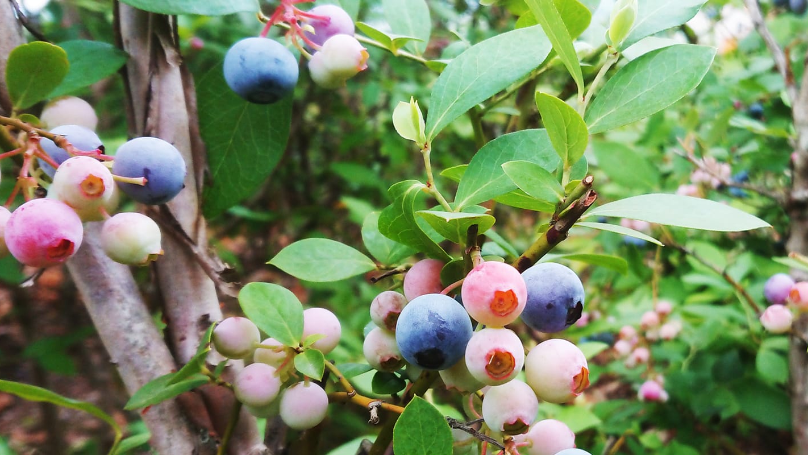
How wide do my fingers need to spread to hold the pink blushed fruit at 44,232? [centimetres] Maybe 1.4 cm.
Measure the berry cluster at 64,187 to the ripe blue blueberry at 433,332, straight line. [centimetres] My estimate is 7.2 cm.
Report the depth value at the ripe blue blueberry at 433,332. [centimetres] Estimated at 12.9 cm.
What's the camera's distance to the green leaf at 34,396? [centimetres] Estimated at 17.0 cm.
